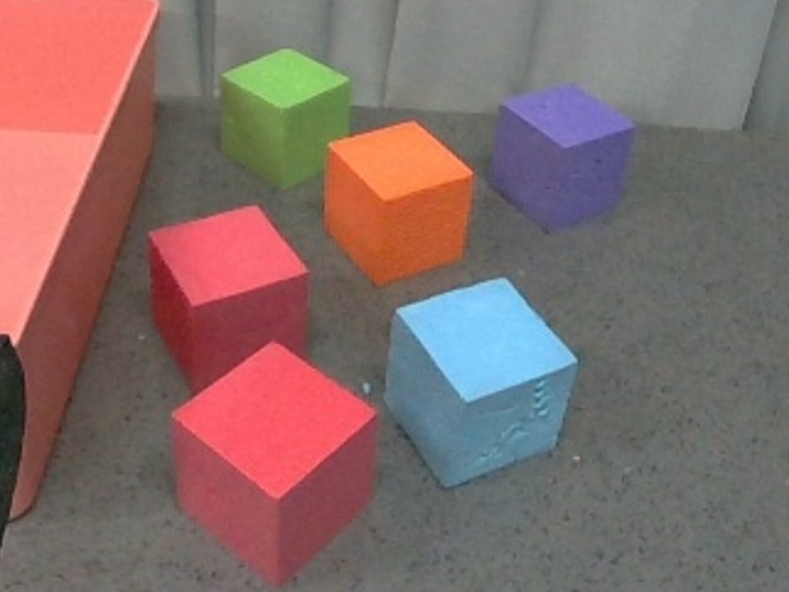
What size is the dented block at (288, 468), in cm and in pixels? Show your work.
Real span: about 8.3 cm
Endpoints: (199, 393), (349, 519)
Span in pixels = sqrt((349 - 199)^2 + (519 - 393)^2) = 196 px
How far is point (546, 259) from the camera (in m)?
0.582
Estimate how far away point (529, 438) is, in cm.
44.2
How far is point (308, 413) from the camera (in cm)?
39.0
